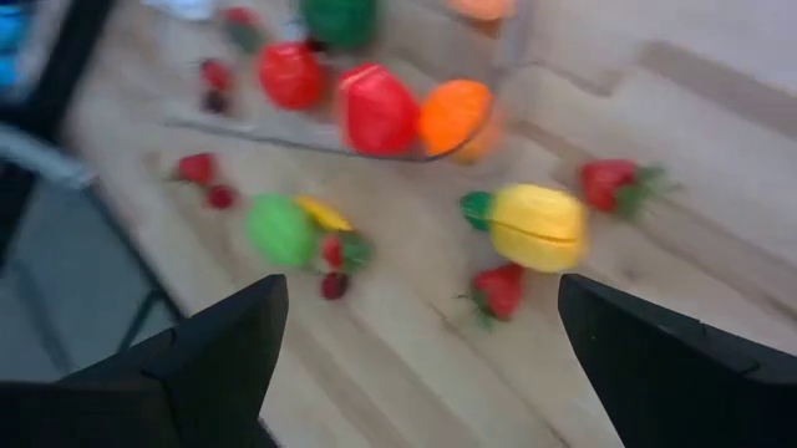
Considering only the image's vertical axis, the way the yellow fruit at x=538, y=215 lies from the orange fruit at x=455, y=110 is down.
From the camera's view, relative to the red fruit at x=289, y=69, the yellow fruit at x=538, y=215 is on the right.
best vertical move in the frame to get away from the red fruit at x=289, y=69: down
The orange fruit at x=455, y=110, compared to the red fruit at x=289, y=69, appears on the right side in the image.
